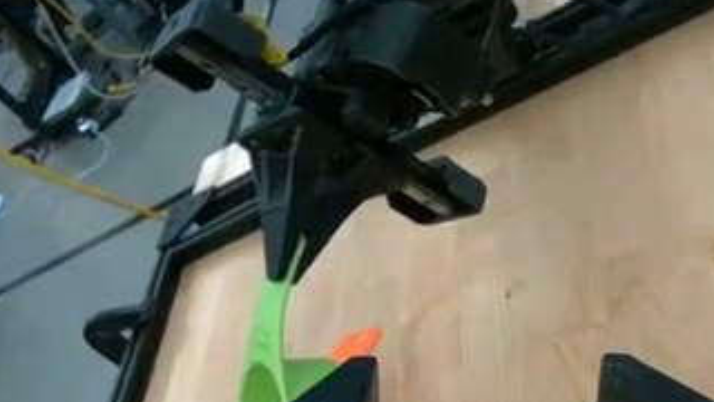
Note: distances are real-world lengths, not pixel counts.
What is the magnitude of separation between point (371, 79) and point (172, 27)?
92 mm

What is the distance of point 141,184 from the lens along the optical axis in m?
3.453

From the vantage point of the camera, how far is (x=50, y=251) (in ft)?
11.759

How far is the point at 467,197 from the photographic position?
1.281 feet

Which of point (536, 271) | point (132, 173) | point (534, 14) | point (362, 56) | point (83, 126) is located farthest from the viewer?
point (83, 126)

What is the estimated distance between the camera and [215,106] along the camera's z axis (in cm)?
356.5

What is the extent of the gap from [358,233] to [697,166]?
0.896ft

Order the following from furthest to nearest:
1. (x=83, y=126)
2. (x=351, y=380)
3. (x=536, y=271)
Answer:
(x=83, y=126)
(x=536, y=271)
(x=351, y=380)

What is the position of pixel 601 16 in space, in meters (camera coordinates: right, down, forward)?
(0.192, -0.144, 0.564)

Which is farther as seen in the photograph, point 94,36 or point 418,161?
point 94,36

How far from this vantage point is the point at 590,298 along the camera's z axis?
414 millimetres

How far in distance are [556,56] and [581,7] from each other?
0.168ft

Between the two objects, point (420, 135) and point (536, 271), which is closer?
point (536, 271)

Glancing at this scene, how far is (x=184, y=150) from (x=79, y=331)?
968 millimetres

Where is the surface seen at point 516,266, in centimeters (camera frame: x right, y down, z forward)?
(10.5, 4.3, 46.6)

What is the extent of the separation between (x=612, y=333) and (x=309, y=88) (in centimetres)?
21.0

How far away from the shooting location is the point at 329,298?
0.565 m

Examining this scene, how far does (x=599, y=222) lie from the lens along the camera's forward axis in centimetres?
44.9

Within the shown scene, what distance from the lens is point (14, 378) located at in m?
2.906

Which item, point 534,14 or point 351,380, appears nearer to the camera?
point 351,380

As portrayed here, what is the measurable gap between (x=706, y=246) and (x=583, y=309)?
3.03 inches

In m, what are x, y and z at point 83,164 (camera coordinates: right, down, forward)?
(-1.496, -0.192, 4.183)

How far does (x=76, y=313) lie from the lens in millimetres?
2954
